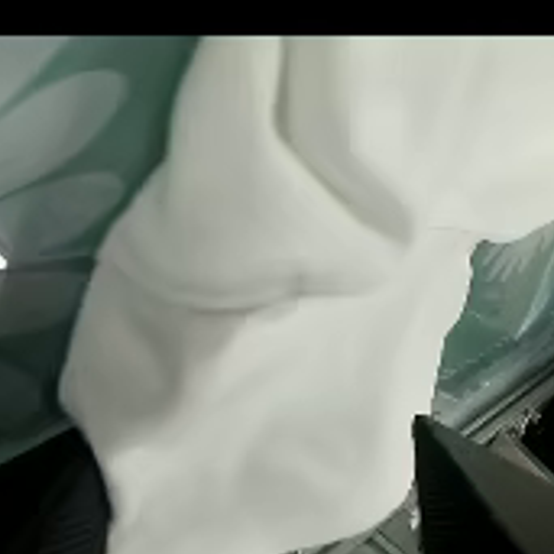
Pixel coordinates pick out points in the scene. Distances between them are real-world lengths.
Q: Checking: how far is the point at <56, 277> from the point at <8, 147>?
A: 28 millimetres.
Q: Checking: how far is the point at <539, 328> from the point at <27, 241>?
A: 325 millimetres.
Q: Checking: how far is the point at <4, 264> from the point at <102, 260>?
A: 21 millimetres.
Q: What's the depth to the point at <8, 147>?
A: 119 millimetres.
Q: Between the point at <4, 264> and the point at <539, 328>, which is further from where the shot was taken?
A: The point at <539, 328>.
